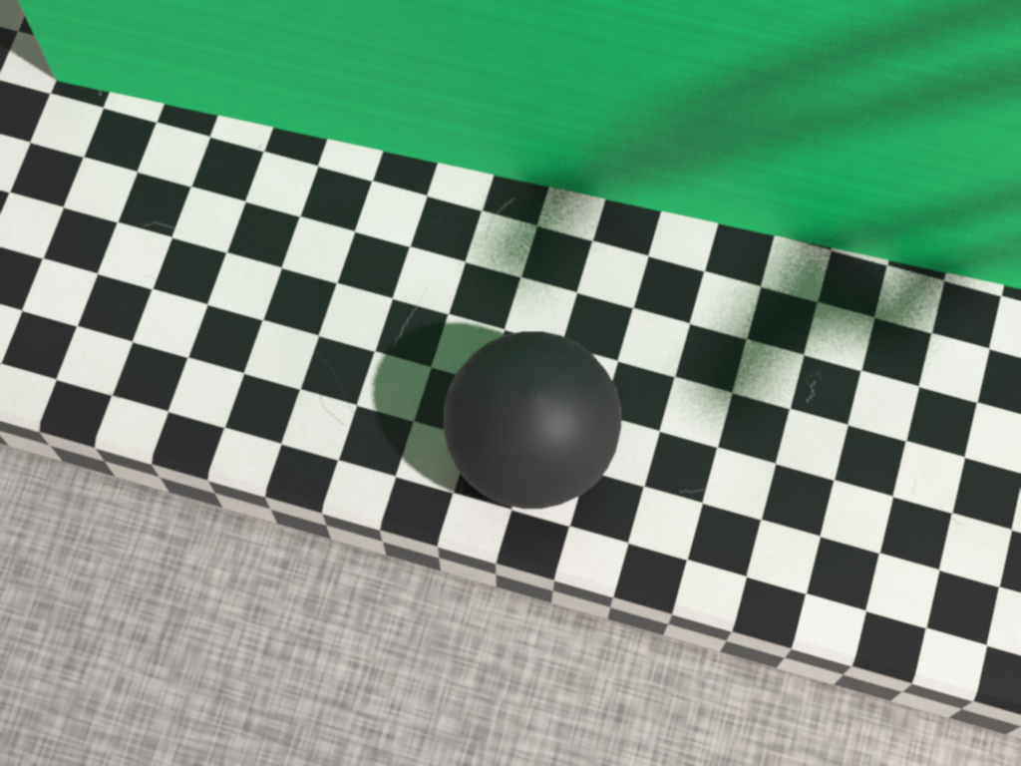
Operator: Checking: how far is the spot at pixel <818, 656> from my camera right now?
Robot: Roughly 435 millimetres
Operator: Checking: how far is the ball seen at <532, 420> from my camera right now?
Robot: Roughly 409 millimetres
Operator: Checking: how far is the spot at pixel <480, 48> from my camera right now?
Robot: Roughly 411 millimetres
